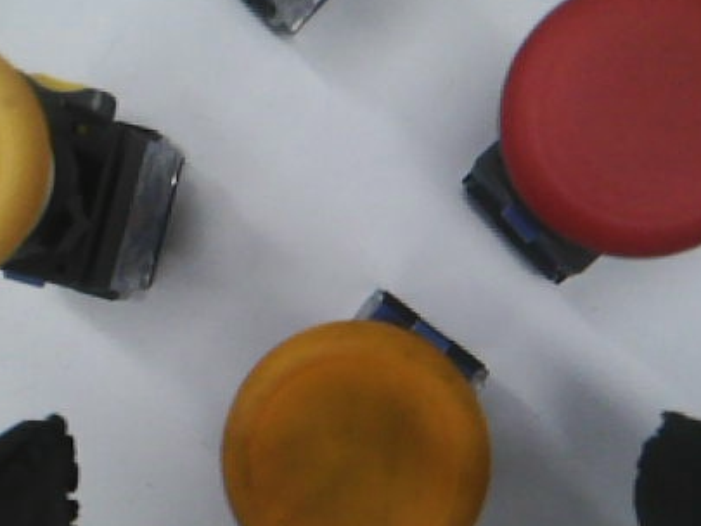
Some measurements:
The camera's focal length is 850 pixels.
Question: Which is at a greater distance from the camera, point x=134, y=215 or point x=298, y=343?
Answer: Of the two, point x=134, y=215 and point x=298, y=343, the farther is point x=134, y=215.

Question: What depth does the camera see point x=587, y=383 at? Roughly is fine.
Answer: The depth at point x=587, y=383 is 7 inches.

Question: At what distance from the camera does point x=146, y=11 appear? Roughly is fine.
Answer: The distance between the camera and point x=146, y=11 comes out to 8 inches.

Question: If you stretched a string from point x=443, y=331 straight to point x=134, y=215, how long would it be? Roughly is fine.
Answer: Straight-line distance, point x=443, y=331 to point x=134, y=215: 3 inches.

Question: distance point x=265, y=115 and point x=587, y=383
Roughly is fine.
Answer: The Euclidean distance from point x=265, y=115 to point x=587, y=383 measures 4 inches.

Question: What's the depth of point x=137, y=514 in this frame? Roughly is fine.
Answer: In this image, the depth of point x=137, y=514 is roughly 8 inches.

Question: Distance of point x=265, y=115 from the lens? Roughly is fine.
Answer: The camera is separated from point x=265, y=115 by 8 inches.

